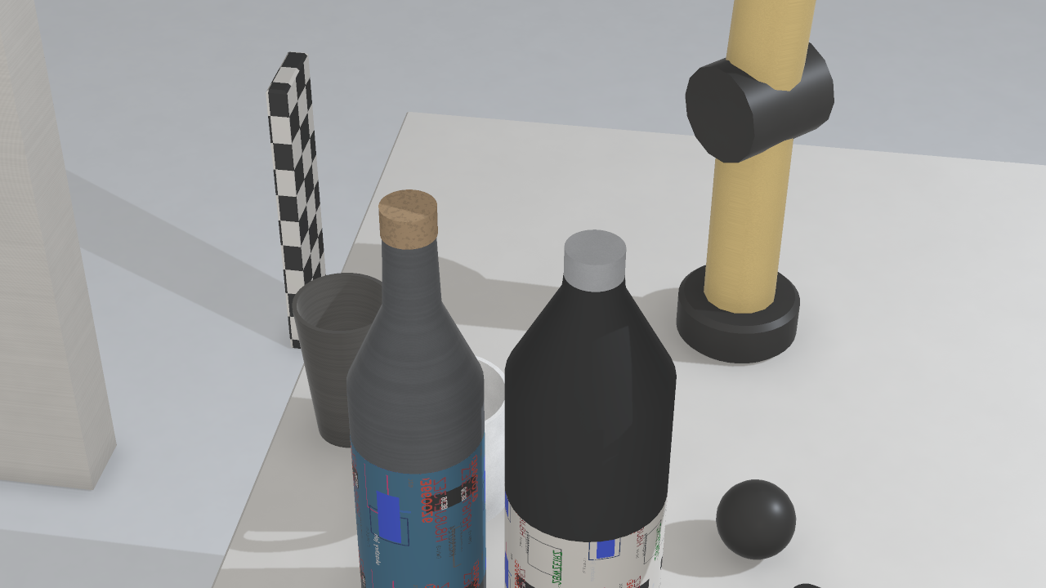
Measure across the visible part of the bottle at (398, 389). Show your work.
Actual size ≈ 7.4 cm
Edge pixels: (346, 390), (483, 388)
Apparent size = sqrt((483 - 346)^2 + (390 - 388)^2) = 137 px
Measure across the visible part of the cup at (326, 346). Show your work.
Actual size ≈ 9.5 cm
Edge pixels: (313, 408), (343, 272)
Apparent size = sqrt((343 - 313)^2 + (408 - 272)^2) = 139 px
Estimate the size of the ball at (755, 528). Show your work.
Actual size ≈ 4.9 cm
Edge pixels: (755, 479), (755, 559)
Apparent size = 559 - 479 = 80 px
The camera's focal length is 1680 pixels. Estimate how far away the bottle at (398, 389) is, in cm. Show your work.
Distance = focal length * actual size / apparent size = 1680 * 7.4 / 137 = 90.7 cm
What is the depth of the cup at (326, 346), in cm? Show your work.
Distance = focal length * actual size / apparent size = 1680 * 9.5 / 139 = 114.8 cm
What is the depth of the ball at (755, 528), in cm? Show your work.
Distance = focal length * actual size / apparent size = 1680 * 4.9 / 80 = 102.9 cm
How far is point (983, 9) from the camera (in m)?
3.558
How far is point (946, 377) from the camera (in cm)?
122.2
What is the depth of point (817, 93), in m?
1.131
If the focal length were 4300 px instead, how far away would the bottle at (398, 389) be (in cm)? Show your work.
Distance = focal length * actual size / apparent size = 4300 * 7.4 / 137 = 232.3 cm
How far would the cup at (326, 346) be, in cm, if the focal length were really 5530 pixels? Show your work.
Distance = focal length * actual size / apparent size = 5530 * 9.5 / 139 = 377.9 cm
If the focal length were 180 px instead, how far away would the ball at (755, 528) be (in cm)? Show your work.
Distance = focal length * actual size / apparent size = 180 * 4.9 / 80 = 11.0 cm
